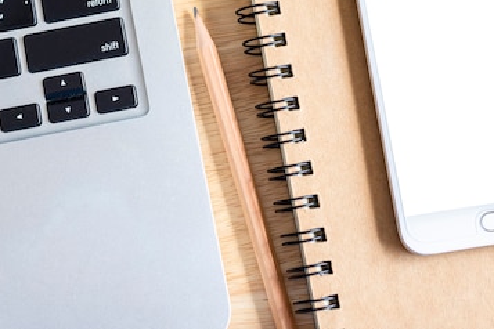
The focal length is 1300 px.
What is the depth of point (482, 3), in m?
0.528
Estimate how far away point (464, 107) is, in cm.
52.3
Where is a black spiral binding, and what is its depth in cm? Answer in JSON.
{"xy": [270, 69], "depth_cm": 53.2}
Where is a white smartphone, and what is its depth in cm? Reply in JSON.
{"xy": [465, 50], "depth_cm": 52.6}
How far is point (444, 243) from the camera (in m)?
0.517
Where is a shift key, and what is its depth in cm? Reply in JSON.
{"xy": [75, 44], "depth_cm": 51.4}
